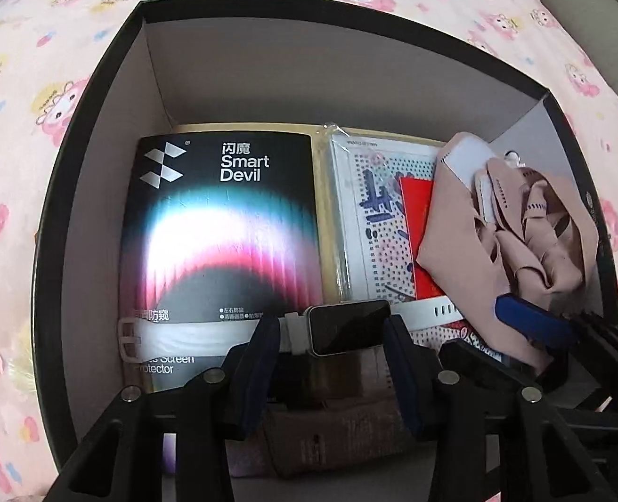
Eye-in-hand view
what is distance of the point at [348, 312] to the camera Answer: Roughly 13.3 cm.
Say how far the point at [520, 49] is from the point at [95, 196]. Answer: About 59.7 cm, straight-line.
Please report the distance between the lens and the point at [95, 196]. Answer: The depth is 9.5 cm.
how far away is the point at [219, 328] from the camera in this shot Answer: It's about 12.4 cm away.
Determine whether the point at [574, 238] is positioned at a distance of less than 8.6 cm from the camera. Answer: nope
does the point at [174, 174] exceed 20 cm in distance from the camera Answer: nope
